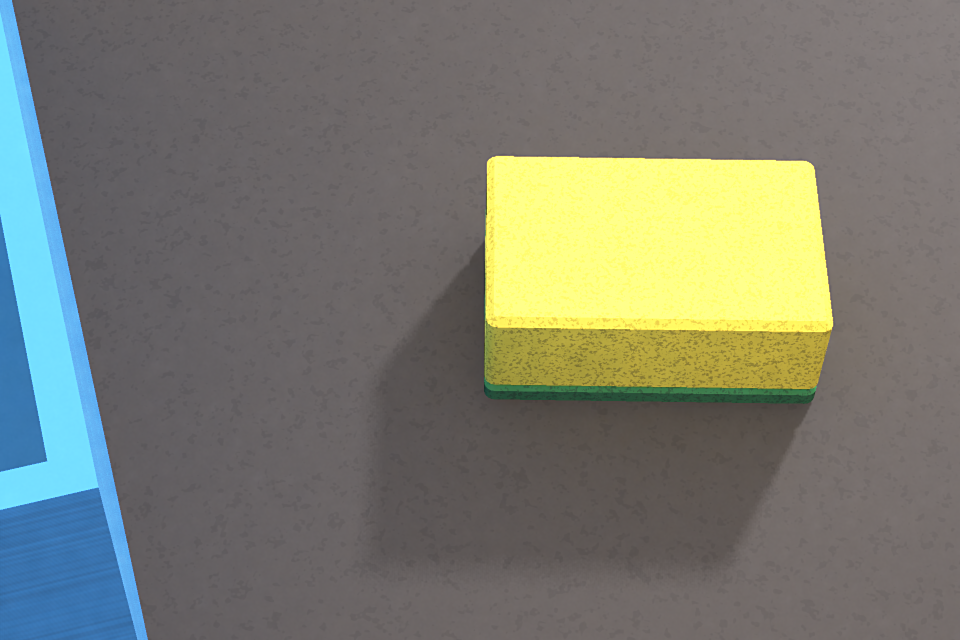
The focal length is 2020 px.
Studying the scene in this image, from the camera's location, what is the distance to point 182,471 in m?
0.529

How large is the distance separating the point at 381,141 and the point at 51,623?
26.9 centimetres

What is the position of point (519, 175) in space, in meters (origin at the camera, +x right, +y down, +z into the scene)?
(0.011, -0.039, 0.545)

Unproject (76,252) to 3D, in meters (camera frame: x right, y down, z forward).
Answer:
(-0.114, -0.019, 0.572)

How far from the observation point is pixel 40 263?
0.354m

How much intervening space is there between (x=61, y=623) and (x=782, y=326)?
227 millimetres

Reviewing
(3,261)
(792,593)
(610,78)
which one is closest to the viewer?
(792,593)

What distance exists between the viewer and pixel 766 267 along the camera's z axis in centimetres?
52.8

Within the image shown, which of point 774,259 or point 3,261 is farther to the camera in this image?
point 3,261

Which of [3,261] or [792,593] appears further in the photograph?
[3,261]

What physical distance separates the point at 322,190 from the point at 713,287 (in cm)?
12.8

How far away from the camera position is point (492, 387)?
0.540 m

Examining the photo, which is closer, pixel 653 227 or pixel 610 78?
pixel 653 227

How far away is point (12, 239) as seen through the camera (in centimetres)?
35.7

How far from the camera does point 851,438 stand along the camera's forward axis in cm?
53.9

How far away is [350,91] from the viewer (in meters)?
0.611

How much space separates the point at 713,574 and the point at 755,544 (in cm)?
1.4

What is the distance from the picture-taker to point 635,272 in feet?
1.725

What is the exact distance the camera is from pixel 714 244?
1.745 feet

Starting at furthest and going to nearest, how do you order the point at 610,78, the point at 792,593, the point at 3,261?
the point at 610,78 → the point at 3,261 → the point at 792,593

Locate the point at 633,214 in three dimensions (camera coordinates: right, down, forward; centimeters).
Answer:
(4.1, -2.8, 53.8)

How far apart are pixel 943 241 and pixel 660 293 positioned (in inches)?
4.14

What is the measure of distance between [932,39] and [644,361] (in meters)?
0.170
